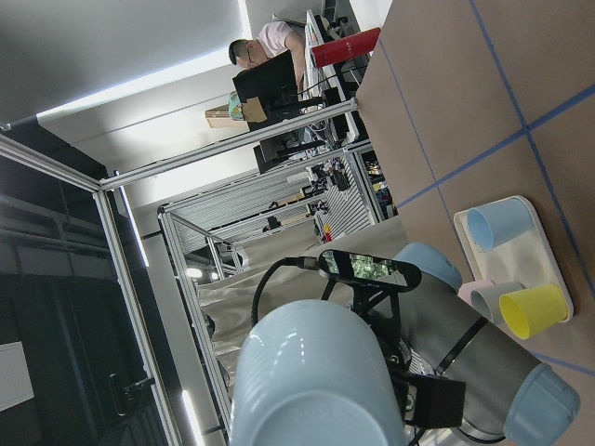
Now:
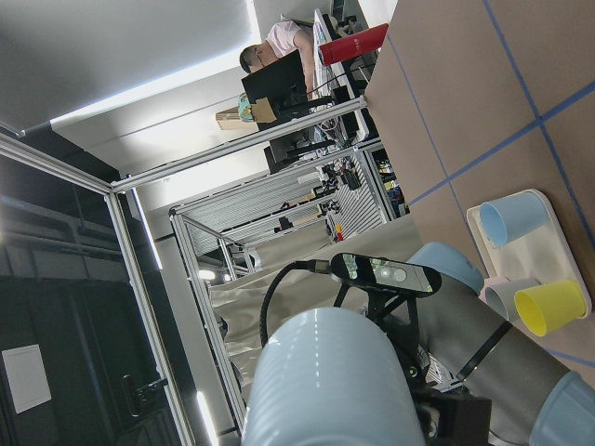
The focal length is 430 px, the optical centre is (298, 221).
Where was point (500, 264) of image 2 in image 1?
[486, 268]
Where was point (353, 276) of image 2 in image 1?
moved
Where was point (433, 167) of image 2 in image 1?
[422, 171]
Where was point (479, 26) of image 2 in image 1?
[469, 35]
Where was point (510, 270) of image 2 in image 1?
[496, 274]
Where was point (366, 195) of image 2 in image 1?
[355, 196]
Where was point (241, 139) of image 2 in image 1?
[231, 139]
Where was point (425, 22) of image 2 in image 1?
[416, 29]
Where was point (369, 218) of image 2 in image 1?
[357, 219]
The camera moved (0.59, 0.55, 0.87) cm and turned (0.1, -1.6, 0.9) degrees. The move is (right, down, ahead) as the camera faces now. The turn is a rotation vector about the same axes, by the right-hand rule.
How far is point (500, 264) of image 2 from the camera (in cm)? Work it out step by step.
In image 1: (486, 268)
Lens distortion: small
With the camera's turn undone = (486, 268) rotated by (-0.1, 1.6, -0.9) degrees = (501, 266)
Shift in y = 266 - 264 = 2 px, too small to triangulate
Estimated depth: about 90.1 cm
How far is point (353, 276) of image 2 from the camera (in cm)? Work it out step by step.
In image 1: it moved, so can't triangulate
Estimated depth: about 34.5 cm
